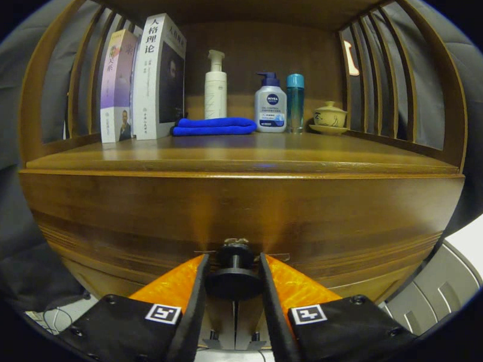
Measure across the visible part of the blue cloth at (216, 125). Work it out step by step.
Real size ≈ 13.2 cm
Edge pixels: (173, 127), (255, 125)
Size in pixels = sqrt((255 - 173)^2 + (127 - 125)^2) = 82 px
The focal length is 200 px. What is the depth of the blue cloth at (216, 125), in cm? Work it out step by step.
Distance = focal length * real size / size in pixels = 200 * 13.2 / 82 = 32.2 cm
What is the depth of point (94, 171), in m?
0.128
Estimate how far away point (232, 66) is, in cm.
40.7
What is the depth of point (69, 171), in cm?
12.6
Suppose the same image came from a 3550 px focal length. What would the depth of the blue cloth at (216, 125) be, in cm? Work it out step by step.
Distance = focal length * real size / size in pixels = 3550 * 13.2 / 82 = 571.5 cm
